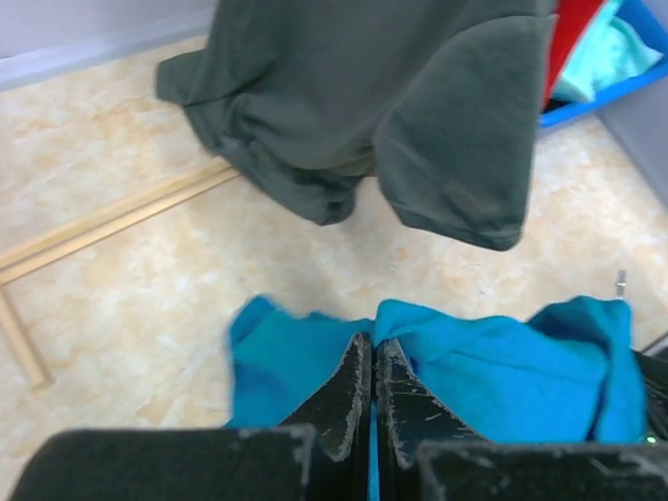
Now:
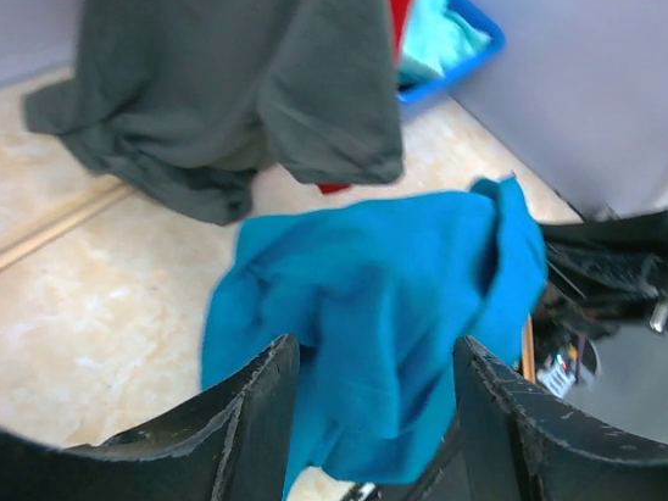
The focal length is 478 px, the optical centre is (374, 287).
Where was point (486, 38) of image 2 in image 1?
[656, 57]
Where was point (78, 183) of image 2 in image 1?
[192, 158]
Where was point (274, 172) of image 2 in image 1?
hidden
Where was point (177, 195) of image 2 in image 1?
[281, 187]
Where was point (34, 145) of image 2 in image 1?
[160, 113]
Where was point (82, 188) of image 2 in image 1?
[194, 166]
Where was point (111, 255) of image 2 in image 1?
[208, 237]
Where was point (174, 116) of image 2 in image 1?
[293, 107]
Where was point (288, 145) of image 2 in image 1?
[397, 184]
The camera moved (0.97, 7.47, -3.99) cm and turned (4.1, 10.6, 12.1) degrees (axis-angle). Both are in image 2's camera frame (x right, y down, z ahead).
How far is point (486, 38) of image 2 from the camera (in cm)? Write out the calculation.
Same point in image 1: (656, 57)
Lens distortion: small
Without the rotation = (656, 57) rotated by (-4.1, -10.6, -12.1) degrees = (497, 74)
Shift in y = 74 - 38 = 36 px
Pixels from centre = 74 - 287 = -213 px
Depth = (focal length * move down - pixels from centre * move ahead) / shift = (478 * 7.47 - (-213) * (-3.99)) / 36 = (3570.66 - 849.87) / 36 = 2720.79 / 36 = 75.6 cm
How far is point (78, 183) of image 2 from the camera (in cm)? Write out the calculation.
Same point in image 1: (192, 158)
Lens distortion: small
Without the rotation = (192, 158) rotated by (-4.1, -10.6, -12.1) degrees = (64, 237)
Shift in y = 237 - 183 = 54 px
Pixels from centre = 237 - 287 = -50 px
Depth = (focal length * move down - pixels from centre * move ahead) / shift = (478 * 7.47 - (-50) * (-3.99)) / 54 = (3570.66 - 199.5) / 54 = 3371.16 / 54 = 62.4 cm
